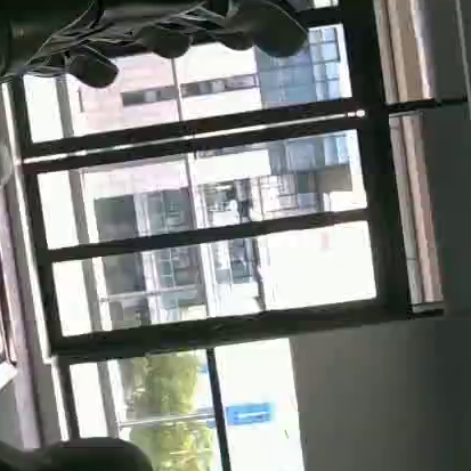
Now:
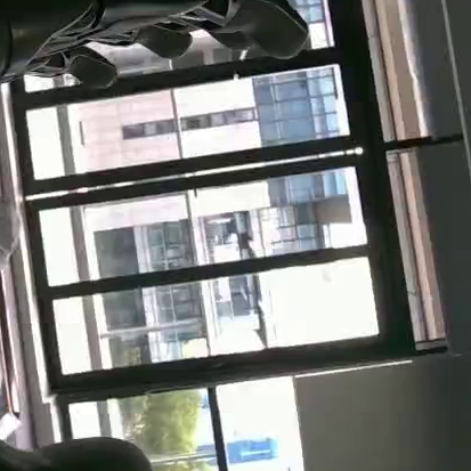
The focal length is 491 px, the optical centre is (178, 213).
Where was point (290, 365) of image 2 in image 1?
[287, 328]
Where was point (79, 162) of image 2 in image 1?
[77, 128]
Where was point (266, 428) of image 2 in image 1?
[263, 391]
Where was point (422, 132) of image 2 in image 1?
[425, 94]
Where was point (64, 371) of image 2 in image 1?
[64, 333]
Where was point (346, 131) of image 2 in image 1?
[348, 94]
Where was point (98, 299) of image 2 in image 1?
[98, 263]
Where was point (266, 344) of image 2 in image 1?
[264, 308]
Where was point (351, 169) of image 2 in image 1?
[353, 132]
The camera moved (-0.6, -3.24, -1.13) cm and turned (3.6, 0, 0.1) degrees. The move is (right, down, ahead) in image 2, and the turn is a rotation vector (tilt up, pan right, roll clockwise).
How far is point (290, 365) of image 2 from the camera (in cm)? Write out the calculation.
Same point in image 1: (287, 328)
Lens distortion: small
Corrected for the turn = (287, 328) rotated by (-3.6, 0, -0.1) degrees = (289, 361)
Disparity in y = 361 - 365 = -4 px, too small to triangulate
Estimated depth ≈ 260.4 cm
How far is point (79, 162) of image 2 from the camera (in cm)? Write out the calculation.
Same point in image 1: (77, 128)
Lens distortion: small
Corrected for the turn = (77, 128) rotated by (-3.6, 0, -0.1) degrees = (78, 160)
Disparity in y = 160 - 162 = -2 px, too small to triangulate
Estimated depth ≈ 281.1 cm
